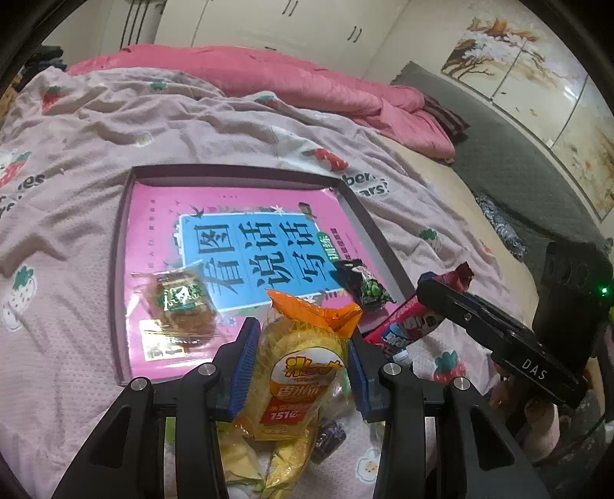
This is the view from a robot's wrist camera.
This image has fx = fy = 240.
Prompt: Locate a shallow box with one point.
Response: (119, 246)

Prompt: Point to the yellow rice-cracker packet.
Response: (303, 380)

Prompt: How far away does pixel (227, 190) sit from the point where this was shot (centimeters)?
Response: ~27.7 centimetres

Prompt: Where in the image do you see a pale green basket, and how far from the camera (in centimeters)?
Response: pale green basket not found

